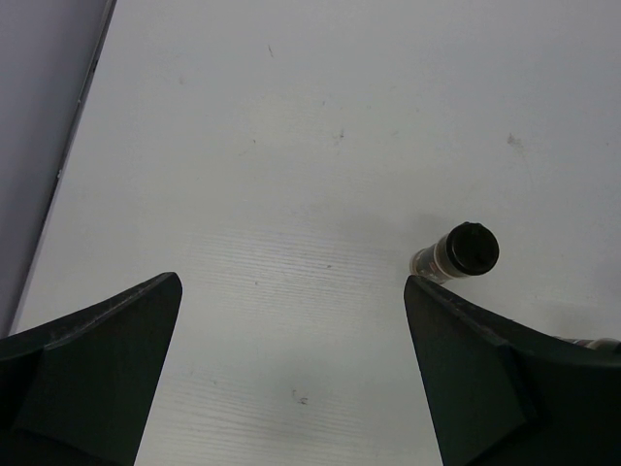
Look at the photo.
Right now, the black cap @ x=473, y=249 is 18.7 centimetres from the gripper tips.
